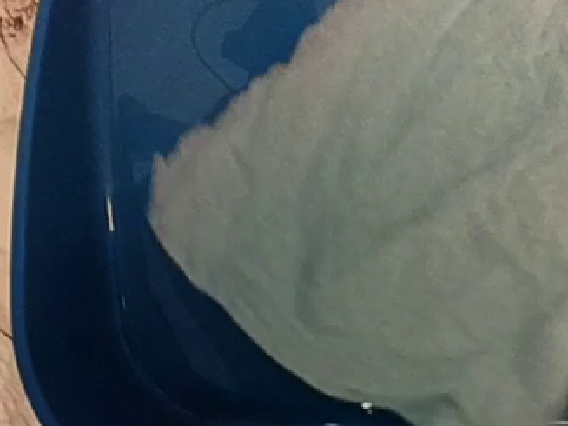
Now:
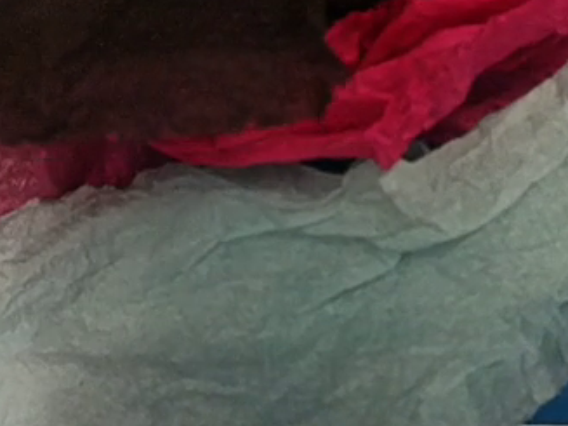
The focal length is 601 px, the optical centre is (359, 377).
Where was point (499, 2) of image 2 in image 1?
out of view
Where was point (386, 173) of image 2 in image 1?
out of view
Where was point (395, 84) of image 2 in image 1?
out of view
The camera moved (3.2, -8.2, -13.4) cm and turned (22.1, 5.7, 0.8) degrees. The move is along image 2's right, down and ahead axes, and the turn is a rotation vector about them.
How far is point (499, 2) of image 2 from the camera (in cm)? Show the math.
Same point in image 1: out of view, so can't triangulate
Estimated depth ≈ 6.1 cm
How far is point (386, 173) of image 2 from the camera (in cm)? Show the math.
Same point in image 1: out of view, so can't triangulate
Estimated depth ≈ 7.1 cm
